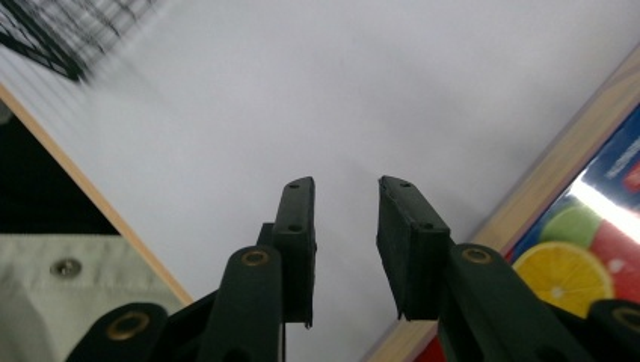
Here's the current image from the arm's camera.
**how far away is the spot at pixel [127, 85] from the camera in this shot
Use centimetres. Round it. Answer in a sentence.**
I'd say 18 cm.

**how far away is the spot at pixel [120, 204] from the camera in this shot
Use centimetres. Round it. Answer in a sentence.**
I'd say 18 cm.

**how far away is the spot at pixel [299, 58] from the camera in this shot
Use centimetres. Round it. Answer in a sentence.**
I'd say 17 cm.

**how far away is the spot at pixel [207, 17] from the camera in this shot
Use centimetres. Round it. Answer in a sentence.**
I'd say 18 cm.

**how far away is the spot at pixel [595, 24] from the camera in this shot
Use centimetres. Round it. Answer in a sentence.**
I'd say 16 cm.

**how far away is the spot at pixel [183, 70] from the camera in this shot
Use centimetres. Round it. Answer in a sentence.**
I'd say 18 cm.

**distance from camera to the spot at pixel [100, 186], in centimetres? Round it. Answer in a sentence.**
Its depth is about 18 cm.

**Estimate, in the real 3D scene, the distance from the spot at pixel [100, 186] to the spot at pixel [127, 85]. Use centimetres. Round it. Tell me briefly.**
Straight line: 6 cm.

